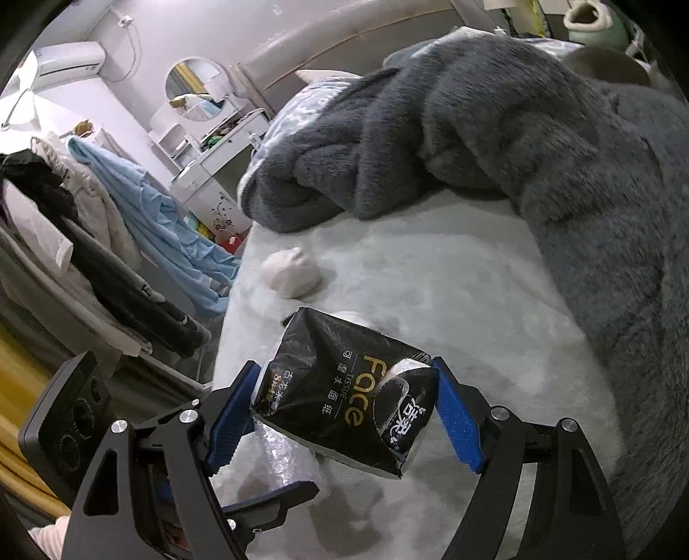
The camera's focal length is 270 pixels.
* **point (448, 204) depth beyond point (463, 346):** 3.9 in.
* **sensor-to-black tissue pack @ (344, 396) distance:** 4.0 in.
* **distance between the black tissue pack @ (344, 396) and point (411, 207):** 10.2 in.
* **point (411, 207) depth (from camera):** 11.8 in.
